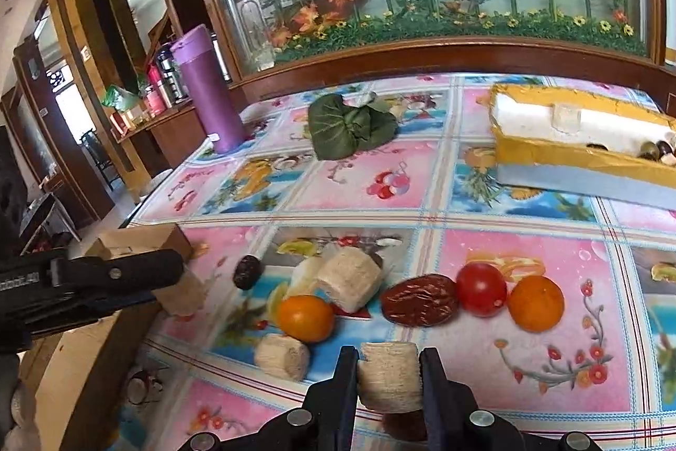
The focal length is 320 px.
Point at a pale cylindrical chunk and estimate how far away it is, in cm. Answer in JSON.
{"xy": [281, 356], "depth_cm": 16.3}
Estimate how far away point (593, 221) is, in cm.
21.4
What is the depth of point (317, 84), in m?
1.155
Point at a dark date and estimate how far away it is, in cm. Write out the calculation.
Pixel: (420, 302)
Edges: (381, 310), (456, 295)
Span in the image = sqrt((456 - 381)^2 + (310 - 295)^2) = 76 px
Real span ≈ 4.2 cm
Depth = focal length * real span / span in the image = 320 * 4.2 / 76 = 17.7 cm
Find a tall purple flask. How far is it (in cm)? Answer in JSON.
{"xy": [194, 51], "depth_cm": 32.6}
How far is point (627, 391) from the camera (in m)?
0.129
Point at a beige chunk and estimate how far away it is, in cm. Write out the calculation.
Pixel: (351, 275)
Edges: (330, 299), (371, 258)
Span in the image = sqrt((371 - 330)^2 + (299 - 258)^2) = 58 px
Real span ≈ 3.4 cm
Depth = focal length * real span / span in the image = 320 * 3.4 / 58 = 18.8 cm
